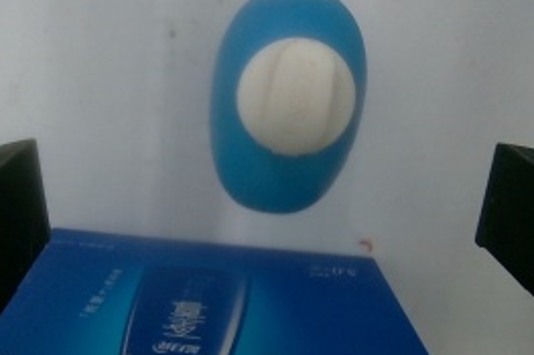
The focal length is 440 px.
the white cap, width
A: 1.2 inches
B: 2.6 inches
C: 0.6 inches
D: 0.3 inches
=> A
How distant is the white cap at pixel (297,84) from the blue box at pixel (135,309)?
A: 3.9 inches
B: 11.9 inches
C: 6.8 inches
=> C
